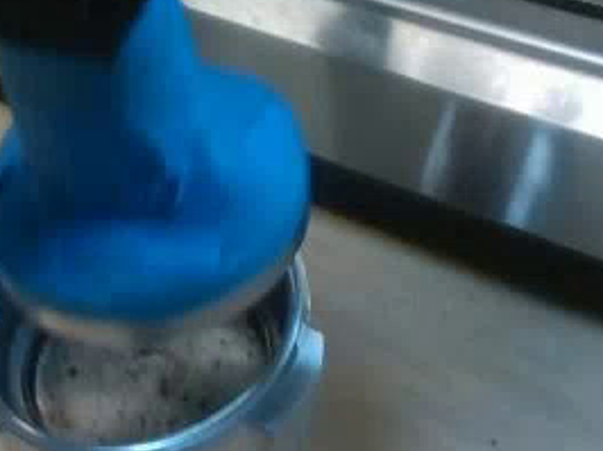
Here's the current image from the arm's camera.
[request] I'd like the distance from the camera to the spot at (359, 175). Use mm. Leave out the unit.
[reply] 309
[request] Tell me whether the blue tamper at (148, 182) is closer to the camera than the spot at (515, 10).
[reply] yes
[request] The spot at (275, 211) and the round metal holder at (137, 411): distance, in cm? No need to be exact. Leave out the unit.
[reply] 5
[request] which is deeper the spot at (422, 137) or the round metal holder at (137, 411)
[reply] spot at (422, 137)
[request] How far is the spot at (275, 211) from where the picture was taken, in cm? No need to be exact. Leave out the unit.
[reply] 20
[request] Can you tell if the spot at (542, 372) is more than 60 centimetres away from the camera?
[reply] no
